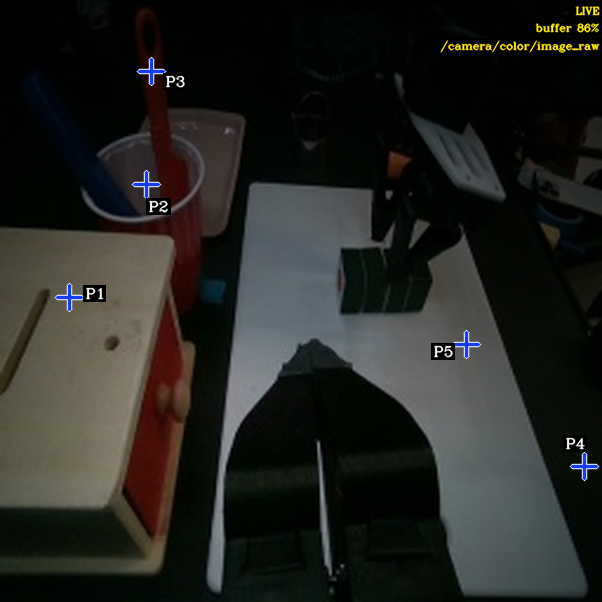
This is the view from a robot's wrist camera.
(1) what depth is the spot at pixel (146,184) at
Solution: Approximately 26.2 centimetres.
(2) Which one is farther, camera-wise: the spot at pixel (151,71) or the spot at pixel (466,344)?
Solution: The spot at pixel (466,344).
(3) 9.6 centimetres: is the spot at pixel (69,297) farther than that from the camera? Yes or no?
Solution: Yes.
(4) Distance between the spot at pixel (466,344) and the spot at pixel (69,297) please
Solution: Approximately 26.2 centimetres.
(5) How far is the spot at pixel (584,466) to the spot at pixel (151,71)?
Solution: Approximately 32.4 centimetres.
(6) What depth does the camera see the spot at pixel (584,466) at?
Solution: Approximately 23.1 centimetres.
